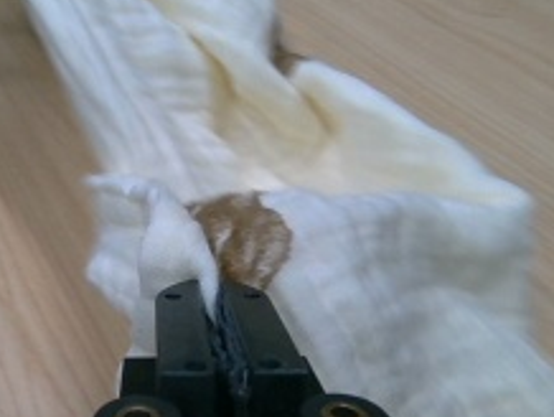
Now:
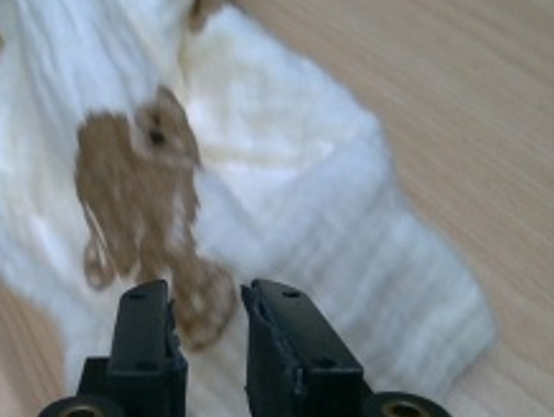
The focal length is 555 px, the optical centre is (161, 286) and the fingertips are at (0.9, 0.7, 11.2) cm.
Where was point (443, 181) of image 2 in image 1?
out of view
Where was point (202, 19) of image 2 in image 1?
[288, 64]
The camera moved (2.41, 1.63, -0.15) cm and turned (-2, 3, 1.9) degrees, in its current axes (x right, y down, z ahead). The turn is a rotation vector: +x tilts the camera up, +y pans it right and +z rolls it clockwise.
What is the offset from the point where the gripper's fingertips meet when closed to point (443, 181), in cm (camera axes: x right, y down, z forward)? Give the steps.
In image 1: out of view, so can't triangulate
Depth: about 17.7 cm
Right of the camera = (x - centre x) * depth / focal length = (443 - 161) * 17.7 / 555 = 9.0 cm
Down from the camera = (y - centre y) * depth / focal length = (181 - 286) * 17.7 / 555 = -3.3 cm
From the fingertips = (right, down, depth) - fingertips = (9.0, -3.3, 17.7) - (0.9, 0.7, 11.2) = (8.1, -4.0, 6.5) cm
Would closing now pinch that exact spot? no
